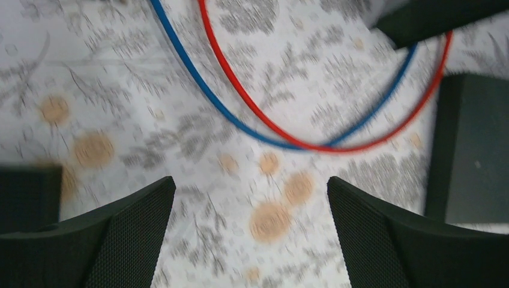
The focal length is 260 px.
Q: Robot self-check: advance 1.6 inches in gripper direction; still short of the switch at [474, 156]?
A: yes
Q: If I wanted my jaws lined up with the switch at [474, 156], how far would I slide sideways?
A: Roughly 9.0 inches right for the switch at [474, 156].
